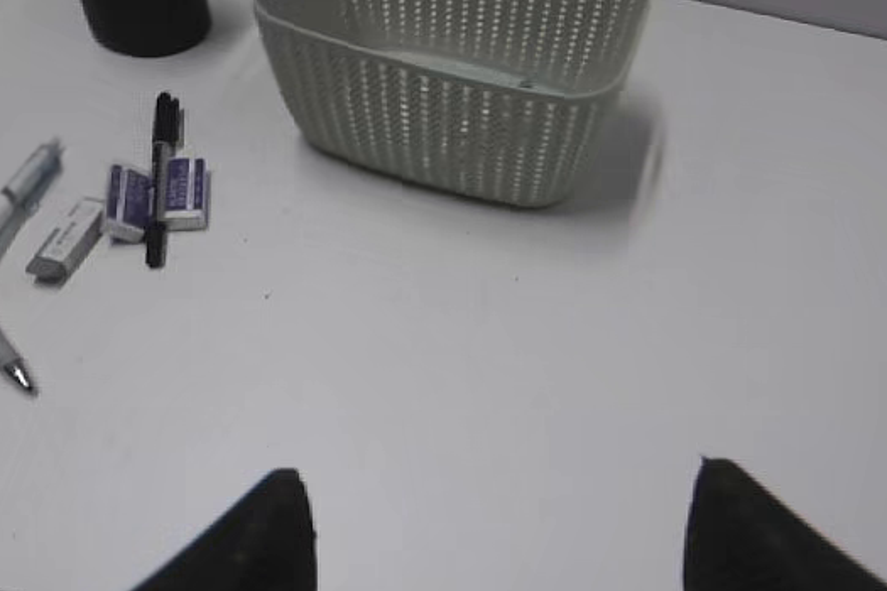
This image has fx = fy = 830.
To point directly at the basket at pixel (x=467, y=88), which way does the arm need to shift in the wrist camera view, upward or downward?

Up.

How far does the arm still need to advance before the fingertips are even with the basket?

13.1 in.

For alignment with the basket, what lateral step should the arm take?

Left 0.5 in.

